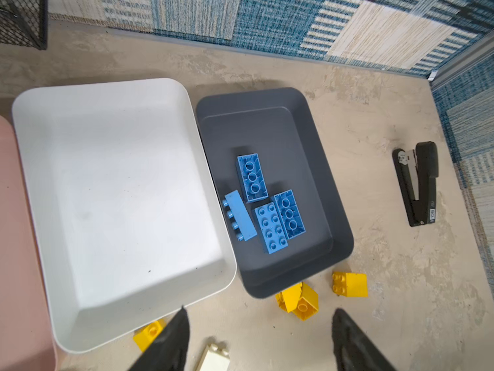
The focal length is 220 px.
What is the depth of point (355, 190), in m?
0.416
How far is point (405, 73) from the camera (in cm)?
57.6
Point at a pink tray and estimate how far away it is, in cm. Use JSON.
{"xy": [5, 345], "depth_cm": 22.4}
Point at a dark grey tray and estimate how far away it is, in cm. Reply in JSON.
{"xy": [263, 123], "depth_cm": 37.9}
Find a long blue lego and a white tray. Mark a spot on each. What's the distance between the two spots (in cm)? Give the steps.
Long blue lego: pixel (269, 222), depth ≈ 31.5 cm
White tray: pixel (132, 234), depth ≈ 28.1 cm
Offset in the image plane ≈ 17.4 cm
Depth offset = 31.5 - 28.1 = 3.4 cm
Total distance = √(offset in the image plane² + depth offset²) = √(17.4² + 3.4²) = 17.7 cm
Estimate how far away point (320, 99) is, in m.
0.437
